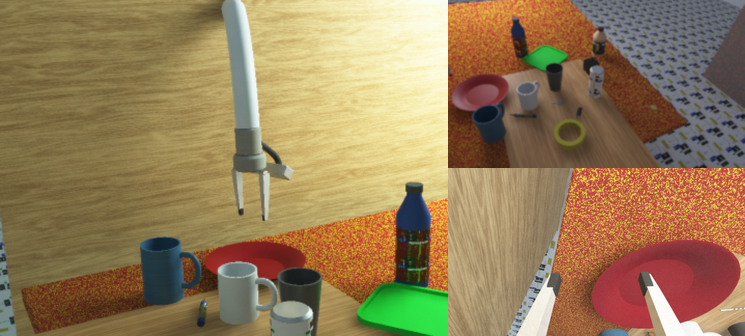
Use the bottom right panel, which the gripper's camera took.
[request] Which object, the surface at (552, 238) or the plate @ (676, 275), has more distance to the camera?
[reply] The surface at (552, 238).
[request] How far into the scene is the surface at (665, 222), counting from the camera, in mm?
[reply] Maybe 148 millimeters.
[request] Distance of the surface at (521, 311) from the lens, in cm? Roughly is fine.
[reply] 177 centimeters.
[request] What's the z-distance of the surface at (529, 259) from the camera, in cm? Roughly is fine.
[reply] Maybe 47 centimeters.
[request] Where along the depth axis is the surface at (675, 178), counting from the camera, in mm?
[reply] Estimated at 123 millimeters.
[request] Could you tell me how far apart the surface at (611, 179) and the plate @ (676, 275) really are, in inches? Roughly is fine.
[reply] That's roughly 6 inches.
